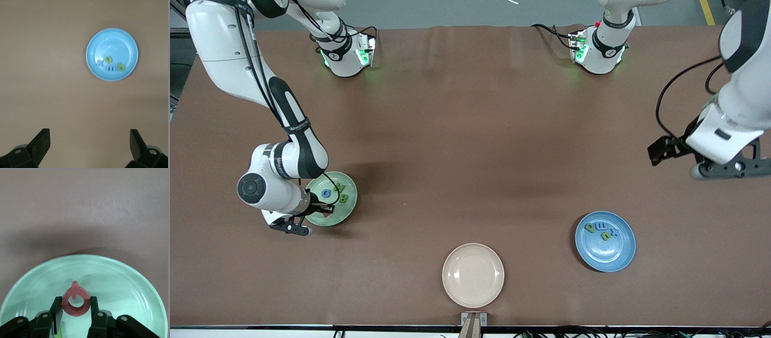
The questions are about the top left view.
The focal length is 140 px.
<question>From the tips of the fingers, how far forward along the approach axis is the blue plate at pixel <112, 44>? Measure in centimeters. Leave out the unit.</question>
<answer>39.0</answer>
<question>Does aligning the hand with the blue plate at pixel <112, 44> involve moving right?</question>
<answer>yes</answer>
